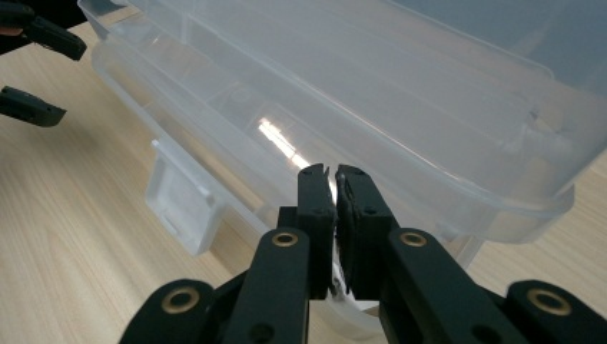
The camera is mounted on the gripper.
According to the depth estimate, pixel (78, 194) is 30 centimeters from the camera.
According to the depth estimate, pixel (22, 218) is 29 centimeters from the camera.
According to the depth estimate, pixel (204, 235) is 20 centimeters from the camera.
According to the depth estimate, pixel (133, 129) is 35 centimeters from the camera.
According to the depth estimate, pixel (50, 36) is 28 centimeters from the camera.
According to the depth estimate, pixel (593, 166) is 32 centimeters from the camera.
